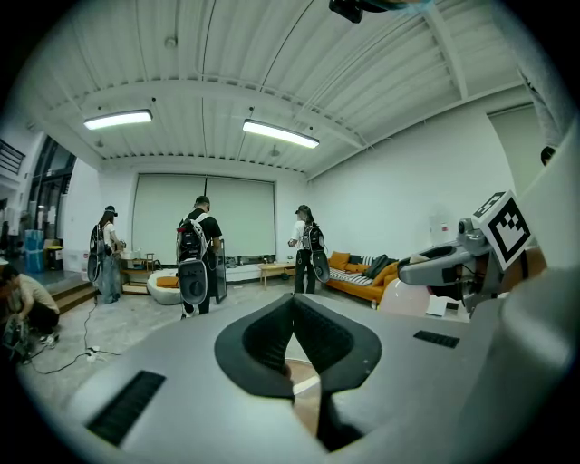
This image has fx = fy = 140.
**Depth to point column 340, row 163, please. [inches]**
120.5 inches.

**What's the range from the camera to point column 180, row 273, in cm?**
116.4 centimetres.

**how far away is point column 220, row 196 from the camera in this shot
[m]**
3.159 metres.

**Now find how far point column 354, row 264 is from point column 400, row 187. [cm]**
167.6 centimetres.

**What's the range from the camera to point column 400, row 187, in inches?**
74.7 inches.

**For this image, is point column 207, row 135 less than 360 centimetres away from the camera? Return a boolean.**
True

